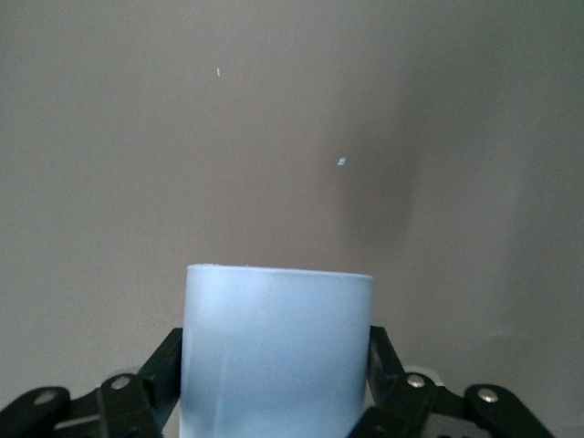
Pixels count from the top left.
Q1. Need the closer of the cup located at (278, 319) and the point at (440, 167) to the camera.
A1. the cup located at (278, 319)

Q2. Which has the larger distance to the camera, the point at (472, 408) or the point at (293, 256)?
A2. the point at (293, 256)

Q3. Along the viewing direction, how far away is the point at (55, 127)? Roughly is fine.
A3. around 36 cm

